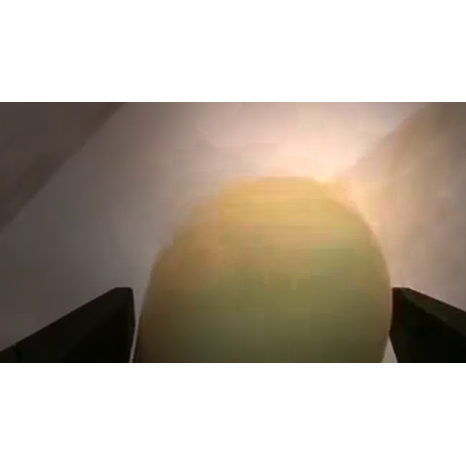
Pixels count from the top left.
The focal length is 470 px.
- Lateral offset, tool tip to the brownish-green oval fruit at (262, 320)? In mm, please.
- left by 2 mm
